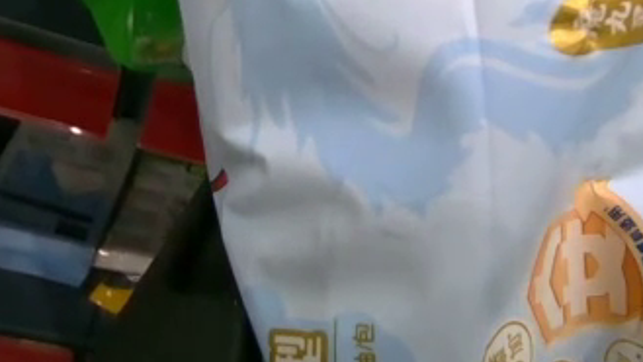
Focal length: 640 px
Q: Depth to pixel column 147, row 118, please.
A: 0.339 m
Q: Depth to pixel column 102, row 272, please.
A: 0.687 m
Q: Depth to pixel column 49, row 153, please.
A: 0.699 m
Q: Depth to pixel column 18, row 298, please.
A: 0.664 m
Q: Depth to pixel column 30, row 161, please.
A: 0.690 m
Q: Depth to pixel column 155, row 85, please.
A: 0.334 m
